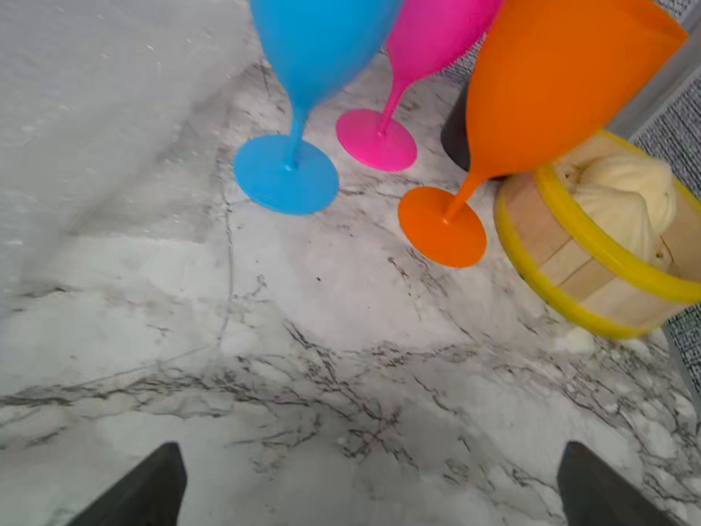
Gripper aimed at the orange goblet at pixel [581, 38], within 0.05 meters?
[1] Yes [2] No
2
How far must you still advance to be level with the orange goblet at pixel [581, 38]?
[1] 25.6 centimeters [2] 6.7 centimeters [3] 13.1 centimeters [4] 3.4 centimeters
3
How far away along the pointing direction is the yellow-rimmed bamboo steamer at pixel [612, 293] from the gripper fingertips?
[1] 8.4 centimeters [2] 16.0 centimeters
2
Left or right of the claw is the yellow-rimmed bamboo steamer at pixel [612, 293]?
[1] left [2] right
2
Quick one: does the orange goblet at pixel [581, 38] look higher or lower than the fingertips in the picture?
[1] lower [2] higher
2
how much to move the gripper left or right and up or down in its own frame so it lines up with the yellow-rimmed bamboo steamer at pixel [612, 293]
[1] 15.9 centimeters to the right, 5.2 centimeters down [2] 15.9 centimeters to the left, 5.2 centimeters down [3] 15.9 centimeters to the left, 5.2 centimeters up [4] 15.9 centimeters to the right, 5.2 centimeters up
1
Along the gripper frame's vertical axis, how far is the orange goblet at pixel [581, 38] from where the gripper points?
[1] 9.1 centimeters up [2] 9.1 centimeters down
1
